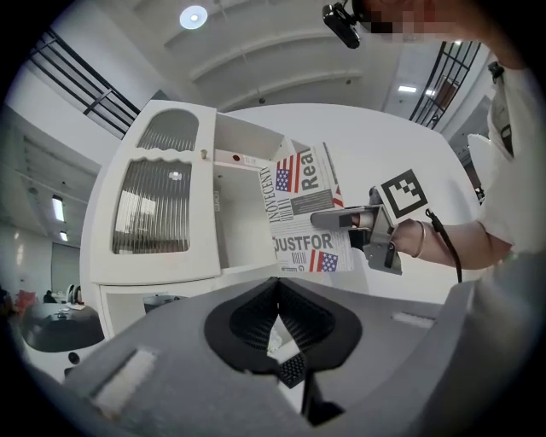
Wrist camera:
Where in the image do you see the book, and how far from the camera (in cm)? column 304, row 218, 27 cm
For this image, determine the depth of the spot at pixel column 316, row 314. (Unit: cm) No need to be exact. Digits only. 6
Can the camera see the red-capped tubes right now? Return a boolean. false
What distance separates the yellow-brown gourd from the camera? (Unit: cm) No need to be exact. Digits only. not found
